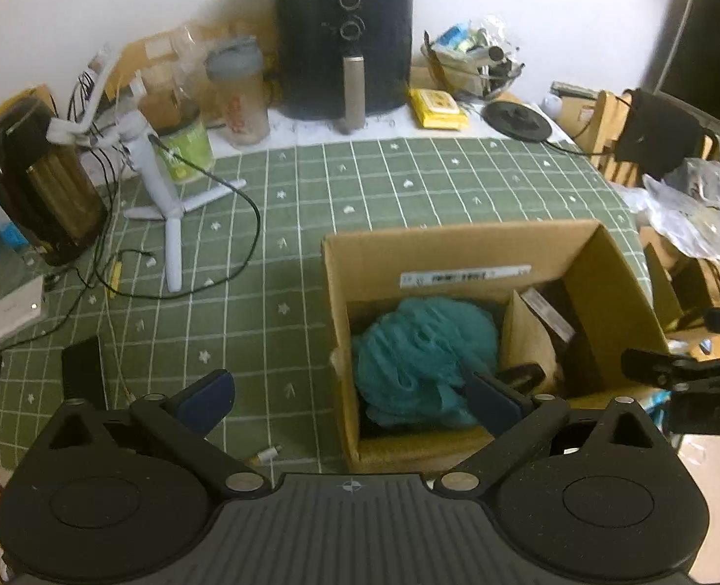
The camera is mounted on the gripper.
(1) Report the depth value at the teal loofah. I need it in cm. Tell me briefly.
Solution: The teal loofah sits 23.9 centimeters from the camera.
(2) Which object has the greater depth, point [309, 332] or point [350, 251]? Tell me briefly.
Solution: From the camera's viewpoint, the farther of point [309, 332] and point [350, 251] is point [309, 332].
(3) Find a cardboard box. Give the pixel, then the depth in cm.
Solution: [458, 253], 29.4 centimeters
